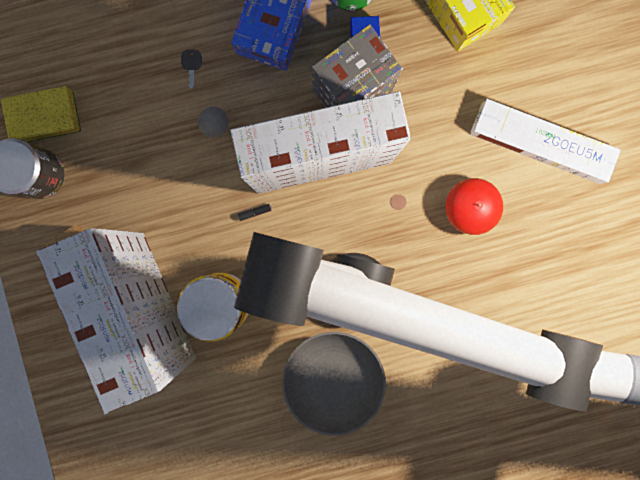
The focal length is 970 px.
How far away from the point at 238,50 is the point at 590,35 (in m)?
0.46

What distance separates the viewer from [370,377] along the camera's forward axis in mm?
1259

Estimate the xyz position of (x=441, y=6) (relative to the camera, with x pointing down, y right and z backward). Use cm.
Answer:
(-29.2, 15.2, -121.5)

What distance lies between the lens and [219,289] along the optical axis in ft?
3.68

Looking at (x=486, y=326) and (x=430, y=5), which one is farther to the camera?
(x=430, y=5)

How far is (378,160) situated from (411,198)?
12.1cm

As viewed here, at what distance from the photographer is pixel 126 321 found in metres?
0.97

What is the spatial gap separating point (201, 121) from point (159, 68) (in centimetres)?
10.1

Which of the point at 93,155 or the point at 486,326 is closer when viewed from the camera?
the point at 486,326

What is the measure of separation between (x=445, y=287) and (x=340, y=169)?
0.736ft

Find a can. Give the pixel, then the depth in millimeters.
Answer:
[29,170], 1151 millimeters

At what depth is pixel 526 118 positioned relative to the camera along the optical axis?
4.040 ft

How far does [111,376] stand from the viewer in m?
0.97

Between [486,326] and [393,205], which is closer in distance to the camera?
[486,326]

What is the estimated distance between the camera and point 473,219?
120.9 cm

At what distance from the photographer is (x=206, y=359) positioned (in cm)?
127.0

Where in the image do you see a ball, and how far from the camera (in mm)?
(213,122), 1234 mm

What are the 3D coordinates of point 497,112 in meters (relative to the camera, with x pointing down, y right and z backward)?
(-0.162, 0.225, -1.232)

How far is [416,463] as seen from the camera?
49.97 inches
